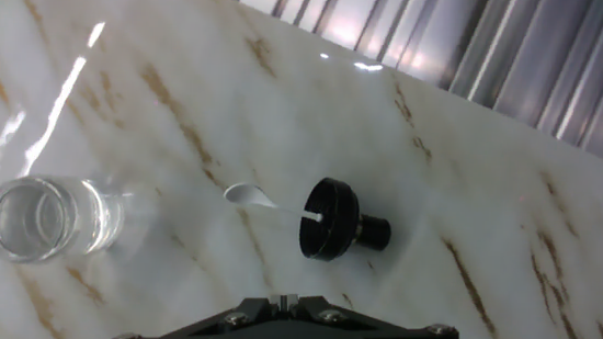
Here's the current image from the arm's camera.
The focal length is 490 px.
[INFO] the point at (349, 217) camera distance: 0.370 metres
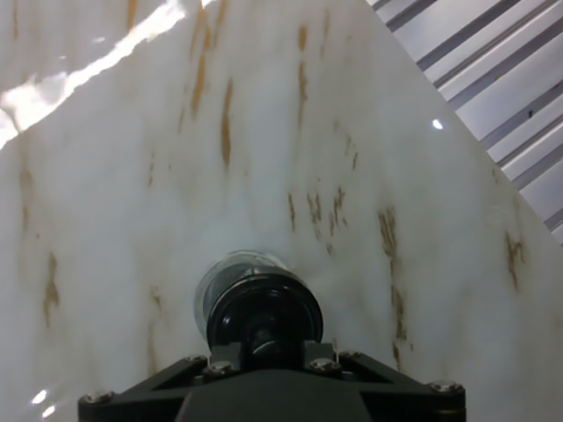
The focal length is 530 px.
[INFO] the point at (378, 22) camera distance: 0.419 metres
